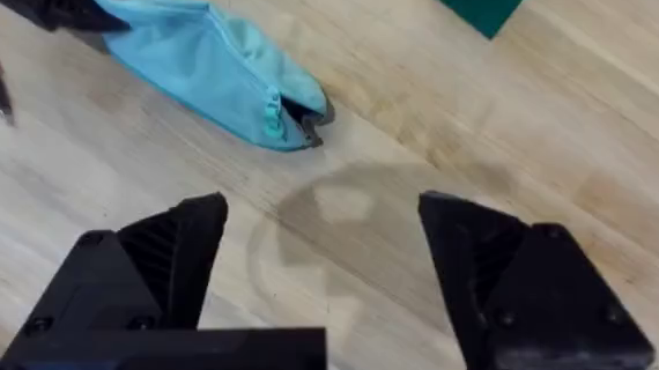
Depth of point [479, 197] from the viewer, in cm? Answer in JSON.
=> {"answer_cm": 42.8}
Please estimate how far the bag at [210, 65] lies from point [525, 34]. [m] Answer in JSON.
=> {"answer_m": 0.306}
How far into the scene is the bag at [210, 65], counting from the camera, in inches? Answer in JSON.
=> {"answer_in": 14.1}
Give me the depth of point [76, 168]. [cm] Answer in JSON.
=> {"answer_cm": 42.3}
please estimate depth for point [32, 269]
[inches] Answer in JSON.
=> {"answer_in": 16.8}
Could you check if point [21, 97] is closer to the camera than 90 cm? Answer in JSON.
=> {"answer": true}
